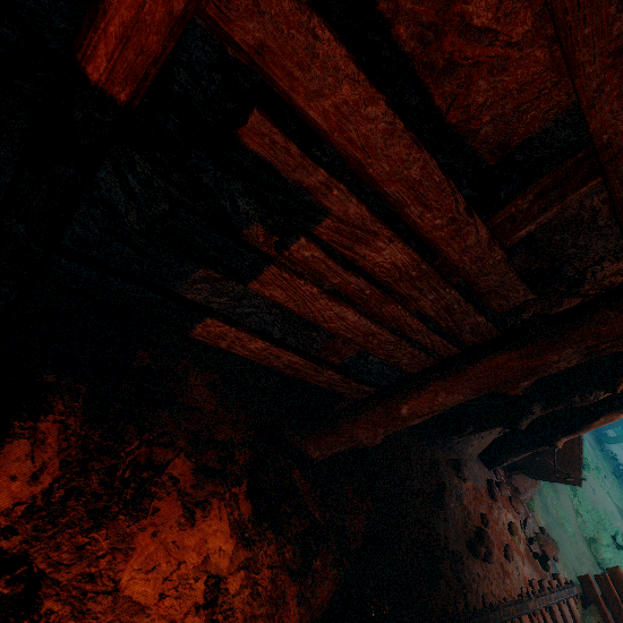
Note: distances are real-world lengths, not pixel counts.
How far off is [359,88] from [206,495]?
2.47 metres

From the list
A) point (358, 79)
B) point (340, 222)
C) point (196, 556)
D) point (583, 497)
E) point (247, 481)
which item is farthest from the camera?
point (583, 497)

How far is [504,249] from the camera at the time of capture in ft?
5.82

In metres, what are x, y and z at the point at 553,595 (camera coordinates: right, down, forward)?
(3.39, 3.95, 5.24)

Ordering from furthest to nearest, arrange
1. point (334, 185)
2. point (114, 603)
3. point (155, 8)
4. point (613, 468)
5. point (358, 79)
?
point (613, 468)
point (114, 603)
point (334, 185)
point (358, 79)
point (155, 8)

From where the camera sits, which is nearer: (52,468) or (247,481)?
(52,468)

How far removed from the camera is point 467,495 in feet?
16.0

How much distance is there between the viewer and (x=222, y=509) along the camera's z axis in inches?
96.4

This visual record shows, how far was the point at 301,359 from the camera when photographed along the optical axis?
242 cm

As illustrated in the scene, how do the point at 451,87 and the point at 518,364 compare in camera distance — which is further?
the point at 518,364

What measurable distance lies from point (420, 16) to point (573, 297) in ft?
8.35

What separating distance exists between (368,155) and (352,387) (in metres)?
1.94

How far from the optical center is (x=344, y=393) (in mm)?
2916

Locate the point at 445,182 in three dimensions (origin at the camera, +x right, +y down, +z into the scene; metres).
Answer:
(0.53, -0.51, 1.40)

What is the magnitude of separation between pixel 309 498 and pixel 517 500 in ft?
15.8

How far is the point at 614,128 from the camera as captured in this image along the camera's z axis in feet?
4.19

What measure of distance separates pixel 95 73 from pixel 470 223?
4.72 feet

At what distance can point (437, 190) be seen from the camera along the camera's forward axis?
1425mm

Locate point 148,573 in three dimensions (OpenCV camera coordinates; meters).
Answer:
(-0.87, 1.41, 2.03)

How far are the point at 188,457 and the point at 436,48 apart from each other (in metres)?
2.67

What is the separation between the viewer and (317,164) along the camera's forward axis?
52.3 inches

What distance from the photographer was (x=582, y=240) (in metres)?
2.35

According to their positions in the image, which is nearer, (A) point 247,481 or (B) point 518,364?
(B) point 518,364
